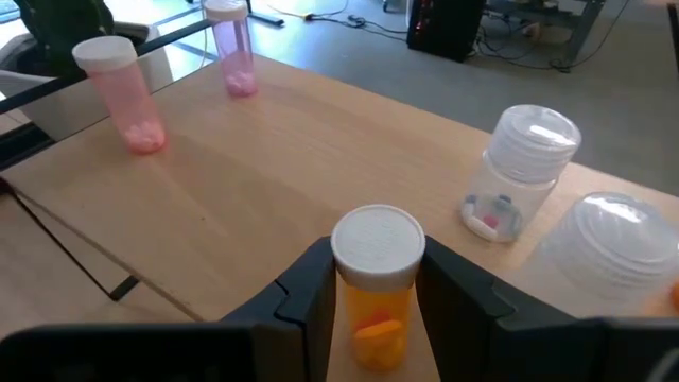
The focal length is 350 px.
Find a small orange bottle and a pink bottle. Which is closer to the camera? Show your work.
Small orange bottle: pixel (378, 233), depth ≈ 9.6 cm
Pink bottle: pixel (104, 54), depth ≈ 16.7 cm
Comparison: 9.6 < 16.7
Answer: small orange bottle
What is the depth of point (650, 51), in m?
2.862
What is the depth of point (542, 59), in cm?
263.2
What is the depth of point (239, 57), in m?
0.241
